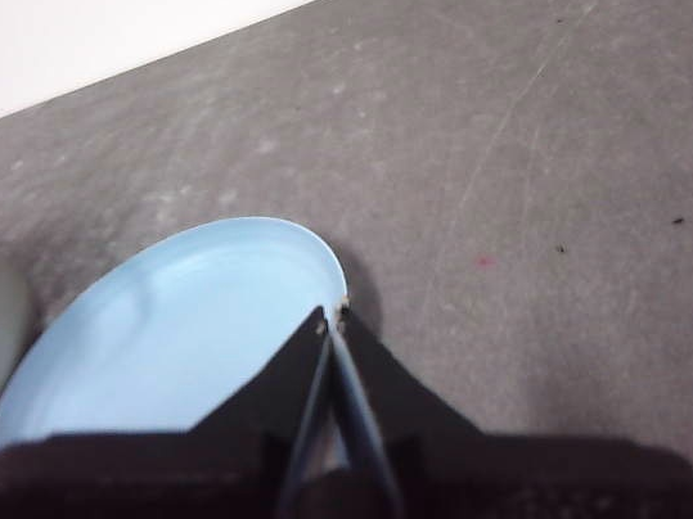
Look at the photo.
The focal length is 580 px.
1. For alignment with the blue plate at (185, 320), what lateral step should the arm take in mm? No need to be exact.
left 86 mm
2. What depth does the camera see the blue plate at (185, 320) at in mm? No need to be exact.
~345 mm
